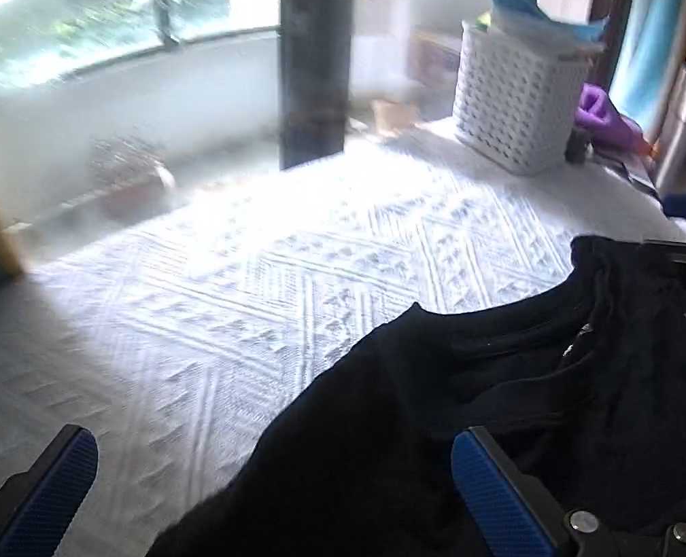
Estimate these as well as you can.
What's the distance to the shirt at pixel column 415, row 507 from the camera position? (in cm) 13.7
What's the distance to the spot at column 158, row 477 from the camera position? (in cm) 13.8
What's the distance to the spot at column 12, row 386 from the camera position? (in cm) 15.4
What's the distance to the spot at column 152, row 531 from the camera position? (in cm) 12.2
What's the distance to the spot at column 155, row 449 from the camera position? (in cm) 14.6
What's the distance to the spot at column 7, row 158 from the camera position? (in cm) 21.3
